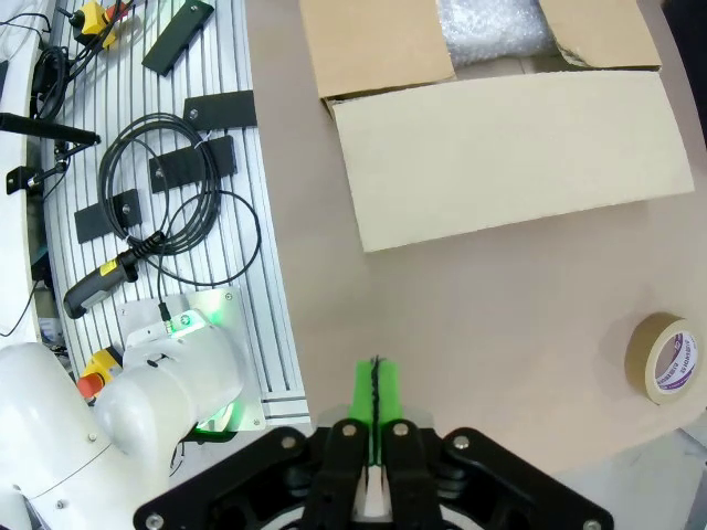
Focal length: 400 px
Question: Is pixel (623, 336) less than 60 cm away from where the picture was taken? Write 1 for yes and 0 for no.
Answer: 1

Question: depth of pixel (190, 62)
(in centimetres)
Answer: Roughly 55.6 cm from the viewpoint.

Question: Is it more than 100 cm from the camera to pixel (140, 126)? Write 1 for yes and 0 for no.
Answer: 0

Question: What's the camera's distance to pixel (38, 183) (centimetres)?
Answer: It's roughly 56.0 cm from the lens.

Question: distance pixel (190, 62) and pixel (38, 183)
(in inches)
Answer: roughly 14.7 in

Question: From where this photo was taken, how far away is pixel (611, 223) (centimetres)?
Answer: I'd estimate 39.6 cm.

